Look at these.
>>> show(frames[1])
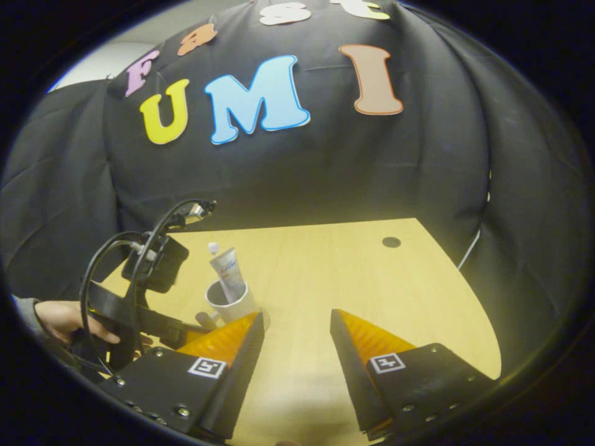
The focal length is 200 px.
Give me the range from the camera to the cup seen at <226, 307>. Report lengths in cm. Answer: 26.9 centimeters
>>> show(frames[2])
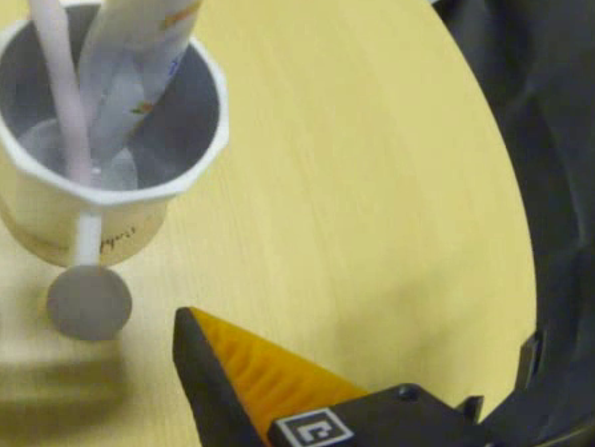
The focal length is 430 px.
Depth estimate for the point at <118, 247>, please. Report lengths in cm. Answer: 22.2 centimeters
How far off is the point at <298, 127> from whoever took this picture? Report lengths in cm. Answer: 33.1 centimeters
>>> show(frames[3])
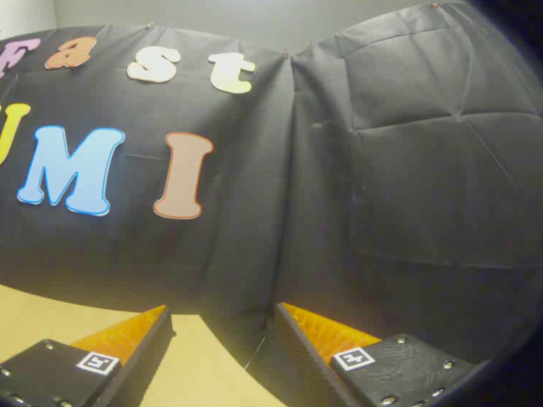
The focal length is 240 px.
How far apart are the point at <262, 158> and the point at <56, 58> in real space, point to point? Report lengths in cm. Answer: 102.5 centimeters
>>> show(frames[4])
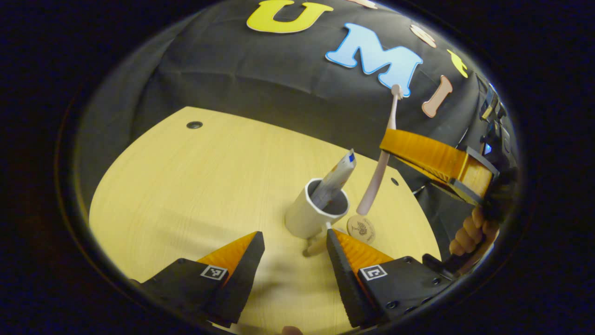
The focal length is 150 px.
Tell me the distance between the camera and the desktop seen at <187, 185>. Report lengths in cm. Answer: 25.8 centimeters
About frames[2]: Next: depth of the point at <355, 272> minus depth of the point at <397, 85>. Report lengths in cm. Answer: -10.1 centimeters
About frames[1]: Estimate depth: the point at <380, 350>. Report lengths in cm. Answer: 8.1 centimeters
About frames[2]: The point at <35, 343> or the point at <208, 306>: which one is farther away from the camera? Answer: The point at <208, 306>
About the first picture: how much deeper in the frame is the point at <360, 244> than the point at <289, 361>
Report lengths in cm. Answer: 29.4 centimeters
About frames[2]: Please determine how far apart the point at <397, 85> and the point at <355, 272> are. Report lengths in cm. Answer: 23.2 centimeters
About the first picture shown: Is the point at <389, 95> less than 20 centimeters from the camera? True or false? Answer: False
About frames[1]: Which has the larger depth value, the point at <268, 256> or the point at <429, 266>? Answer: The point at <268, 256>
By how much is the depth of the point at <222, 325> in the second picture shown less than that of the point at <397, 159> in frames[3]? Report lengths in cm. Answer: 35.8 centimeters
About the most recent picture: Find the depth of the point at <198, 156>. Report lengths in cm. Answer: 33.3 centimeters
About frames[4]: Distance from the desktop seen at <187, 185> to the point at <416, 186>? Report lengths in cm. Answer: 128.8 centimeters
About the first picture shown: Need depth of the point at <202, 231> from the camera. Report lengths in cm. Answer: 78.8 centimeters
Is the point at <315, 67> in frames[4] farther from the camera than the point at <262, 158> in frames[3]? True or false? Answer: False
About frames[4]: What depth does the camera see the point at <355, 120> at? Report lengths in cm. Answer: 58.0 centimeters
